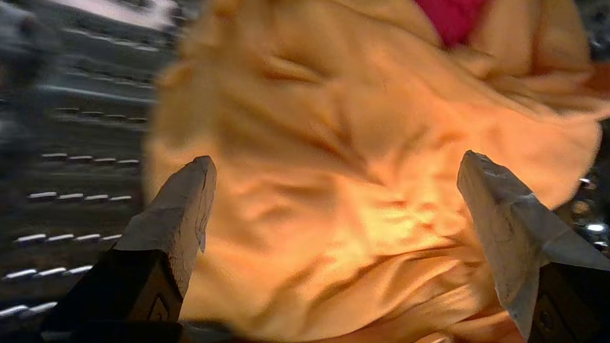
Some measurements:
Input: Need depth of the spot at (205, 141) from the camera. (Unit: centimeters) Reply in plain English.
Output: From where the picture was taken, the spot at (205, 141) is about 14.8cm away.
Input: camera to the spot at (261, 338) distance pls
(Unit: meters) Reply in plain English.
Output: The range from the camera to the spot at (261, 338) is 0.155m.
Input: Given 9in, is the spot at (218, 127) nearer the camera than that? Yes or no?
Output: Yes
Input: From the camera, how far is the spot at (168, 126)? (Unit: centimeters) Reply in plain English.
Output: Seen from the camera, the spot at (168, 126) lies at a depth of 16.2cm.
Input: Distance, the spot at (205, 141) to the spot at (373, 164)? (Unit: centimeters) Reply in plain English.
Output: A string stretched from the spot at (205, 141) to the spot at (373, 164) would measure 7.5cm.
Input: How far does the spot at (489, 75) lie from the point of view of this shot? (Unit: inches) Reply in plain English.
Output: From the lens, the spot at (489, 75) is about 5.5in away.
